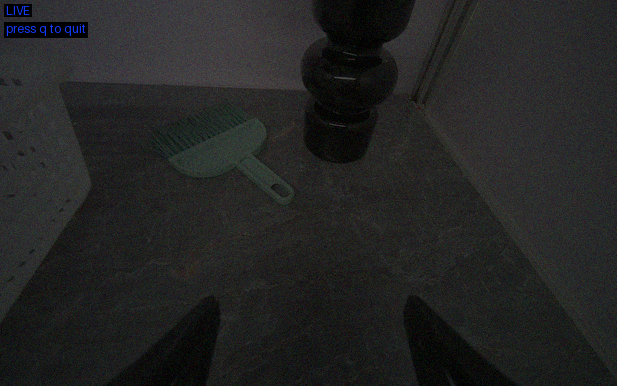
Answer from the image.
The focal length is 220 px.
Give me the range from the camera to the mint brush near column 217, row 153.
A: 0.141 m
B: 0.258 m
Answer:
B
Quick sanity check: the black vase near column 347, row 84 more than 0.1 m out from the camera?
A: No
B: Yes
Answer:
B
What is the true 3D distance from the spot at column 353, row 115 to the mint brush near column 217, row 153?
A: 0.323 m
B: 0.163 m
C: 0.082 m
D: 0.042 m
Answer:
B
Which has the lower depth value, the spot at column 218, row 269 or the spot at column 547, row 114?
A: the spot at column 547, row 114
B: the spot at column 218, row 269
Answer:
B
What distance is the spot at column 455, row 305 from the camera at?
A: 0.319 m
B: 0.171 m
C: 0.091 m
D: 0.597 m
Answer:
B
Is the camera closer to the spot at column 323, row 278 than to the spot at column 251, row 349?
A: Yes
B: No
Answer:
B
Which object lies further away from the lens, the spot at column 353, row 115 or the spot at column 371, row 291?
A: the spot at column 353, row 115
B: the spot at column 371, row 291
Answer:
A
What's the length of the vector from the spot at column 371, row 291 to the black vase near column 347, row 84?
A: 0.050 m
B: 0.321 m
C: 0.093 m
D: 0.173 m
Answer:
D
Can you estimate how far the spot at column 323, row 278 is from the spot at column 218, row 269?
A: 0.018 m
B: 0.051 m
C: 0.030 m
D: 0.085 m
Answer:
D
